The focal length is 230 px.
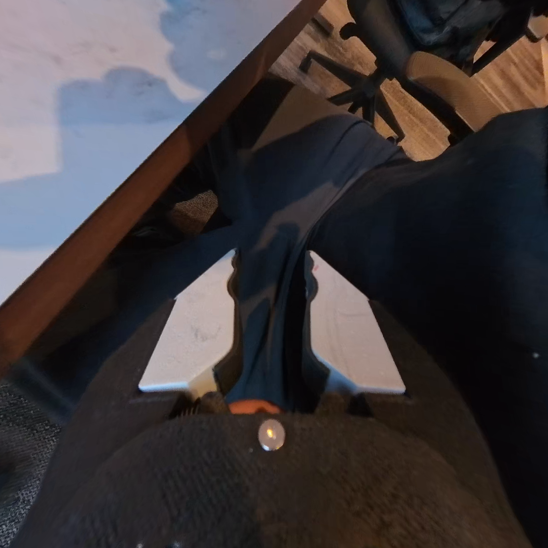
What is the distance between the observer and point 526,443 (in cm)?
10.1

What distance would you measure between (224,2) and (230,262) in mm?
143

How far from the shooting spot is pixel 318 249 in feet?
0.690

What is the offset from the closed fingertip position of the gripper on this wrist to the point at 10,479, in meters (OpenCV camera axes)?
(-0.566, 0.457, 0.341)

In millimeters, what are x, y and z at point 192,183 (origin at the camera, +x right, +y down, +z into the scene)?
(-128, -142, 361)

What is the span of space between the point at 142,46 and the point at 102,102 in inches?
1.45

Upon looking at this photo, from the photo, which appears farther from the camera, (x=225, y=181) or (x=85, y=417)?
(x=225, y=181)

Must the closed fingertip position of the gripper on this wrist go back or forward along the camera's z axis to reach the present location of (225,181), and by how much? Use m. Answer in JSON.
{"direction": "forward", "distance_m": 0.128}

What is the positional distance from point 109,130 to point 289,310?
16.4 cm

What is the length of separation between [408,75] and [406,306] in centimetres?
32.0

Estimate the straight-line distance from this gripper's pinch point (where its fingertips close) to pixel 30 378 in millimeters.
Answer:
205

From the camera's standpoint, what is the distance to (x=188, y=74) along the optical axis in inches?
4.15

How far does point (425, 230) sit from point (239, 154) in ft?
0.704

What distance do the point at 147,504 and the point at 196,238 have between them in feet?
0.709

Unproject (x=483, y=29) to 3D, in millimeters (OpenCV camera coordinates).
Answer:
(624, -728, 685)

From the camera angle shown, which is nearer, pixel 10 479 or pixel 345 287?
pixel 345 287

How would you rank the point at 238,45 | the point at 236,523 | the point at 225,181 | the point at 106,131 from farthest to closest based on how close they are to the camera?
the point at 225,181
the point at 238,45
the point at 106,131
the point at 236,523

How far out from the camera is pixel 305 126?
288 mm

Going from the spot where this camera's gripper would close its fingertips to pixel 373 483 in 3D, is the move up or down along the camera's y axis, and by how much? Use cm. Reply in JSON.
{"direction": "down", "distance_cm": 5.4}

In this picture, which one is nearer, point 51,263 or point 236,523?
point 236,523

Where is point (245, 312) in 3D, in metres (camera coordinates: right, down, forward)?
(-0.025, 0.033, 0.199)

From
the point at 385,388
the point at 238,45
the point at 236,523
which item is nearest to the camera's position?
the point at 236,523

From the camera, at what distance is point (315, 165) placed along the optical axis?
10.69 inches

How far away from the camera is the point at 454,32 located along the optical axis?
0.670 meters

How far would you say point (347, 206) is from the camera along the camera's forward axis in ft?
0.720

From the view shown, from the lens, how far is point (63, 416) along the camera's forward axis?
178mm

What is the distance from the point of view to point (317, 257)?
12.2cm
